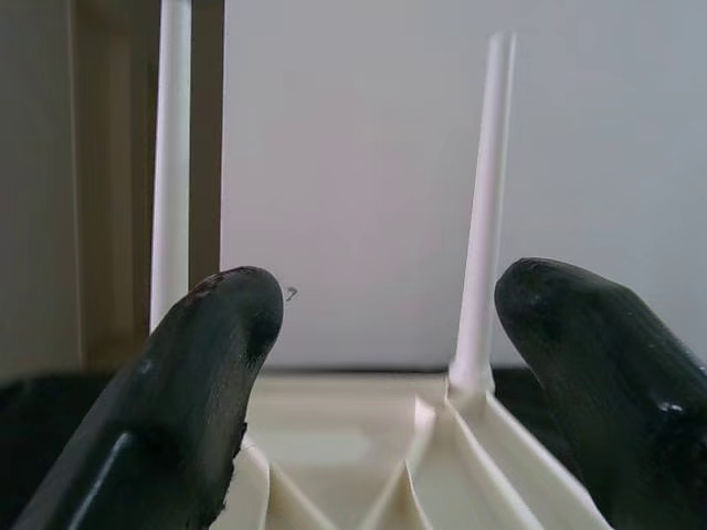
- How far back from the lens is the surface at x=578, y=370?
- 2.8 inches
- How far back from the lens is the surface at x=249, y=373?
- 3.2 inches
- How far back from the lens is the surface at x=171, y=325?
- 2.6 inches
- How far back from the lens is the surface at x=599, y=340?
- 2.7 inches
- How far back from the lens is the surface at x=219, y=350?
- 2.7 inches
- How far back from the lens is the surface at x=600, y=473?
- 2.7 inches
